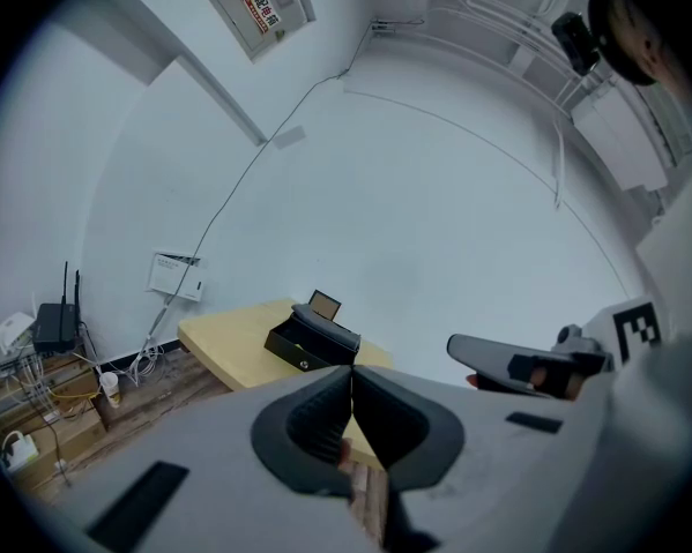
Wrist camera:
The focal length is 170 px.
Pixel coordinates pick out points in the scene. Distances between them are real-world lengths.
distance from point (414, 346) to point (380, 149) is roughly 107 centimetres
Going straight from point (288, 206) to point (337, 236) covers 34 centimetres.
As far as I can tell, point (406, 244) is 82 centimetres from the camera.
From where the picture was taken, point (380, 149) is about 84 centimetres away.
The estimated depth of point (349, 312) from the camera is 85 centimetres.
